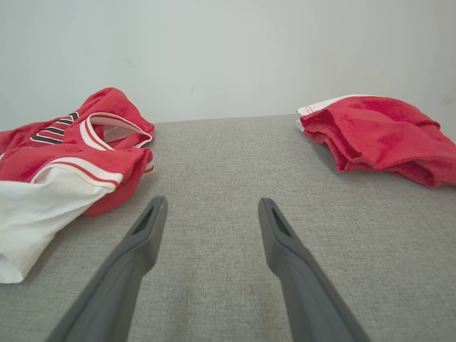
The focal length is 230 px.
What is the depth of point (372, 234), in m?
0.185
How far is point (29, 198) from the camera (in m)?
0.166
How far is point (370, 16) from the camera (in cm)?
54.4
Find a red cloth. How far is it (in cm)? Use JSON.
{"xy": [381, 137], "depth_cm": 22.7}
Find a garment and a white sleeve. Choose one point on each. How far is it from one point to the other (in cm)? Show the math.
Garment: at (61, 167), depth ≈ 17.7 cm
White sleeve: at (8, 214), depth ≈ 16.6 cm
Difference across the image ≈ 4.8 cm
Depth difference = 17.7 - 16.6 = 1.1 cm
Straight-line distance = √(difference across the image² + depth difference²) = √(4.8² + 1.1²) = 4.9 cm
